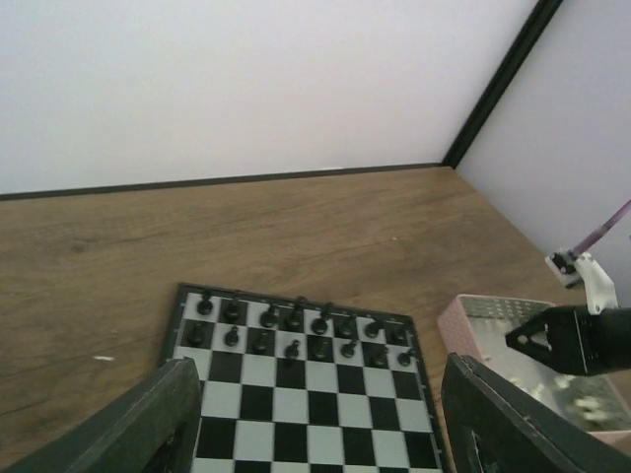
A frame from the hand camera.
[INFO] the spot at [213, 69] depth value: 0.49 metres
[INFO] depth to the spot at [526, 50]: 0.73 metres
[INFO] camera depth of the spot at [441, 146]: 0.87 metres
